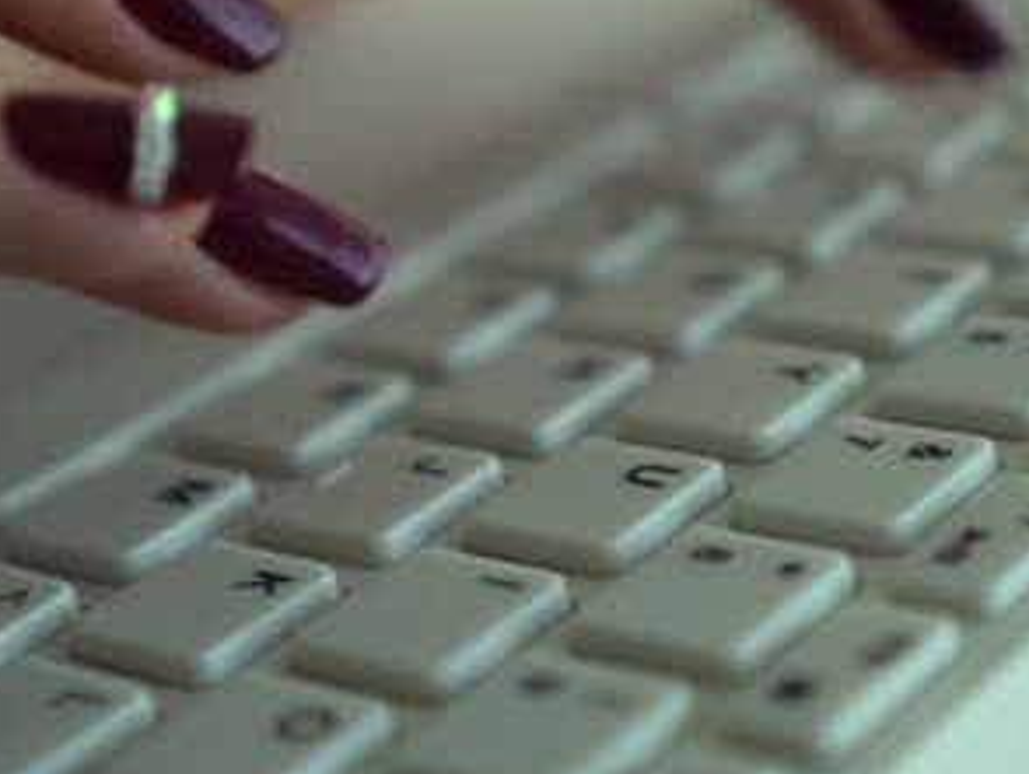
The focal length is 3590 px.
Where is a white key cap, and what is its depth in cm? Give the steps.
Location: (715, 604)
Edge pixels: (575, 639), (852, 576)
Size in pixels = √((852 - 575)² + (639 - 576)²) = 284 px
Physical size ≈ 1.9 cm
Distance from the camera = focal length × physical size / size in pixels = 3590 × 1.9 / 284 = 24.0 cm
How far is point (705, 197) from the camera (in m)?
0.33
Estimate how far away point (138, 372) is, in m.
0.30
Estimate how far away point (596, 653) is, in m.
0.24
